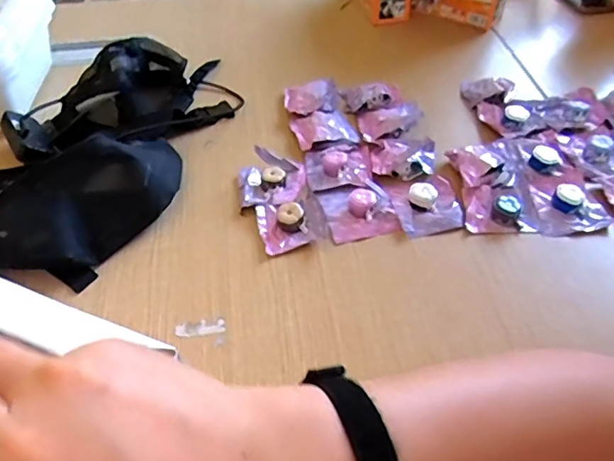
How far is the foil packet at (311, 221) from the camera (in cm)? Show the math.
Edges: (259, 234), (322, 210)
True size ≈ 8.3 cm
Apparent size = sqrt((322 - 259)^2 + (234 - 210)^2) = 67 px
Focal length ≈ 530 px
Depth = focal length * true size / apparent size = 530 * 8.3 / 67 = 65.7 cm
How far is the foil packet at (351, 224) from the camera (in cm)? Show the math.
Edges: (325, 219), (391, 204)
True size ≈ 8.4 cm
Apparent size = sqrt((391 - 325)^2 + (219 - 204)^2) = 68 px
Depth = focal length * true size / apparent size = 530 * 8.4 / 68 = 65.5 cm
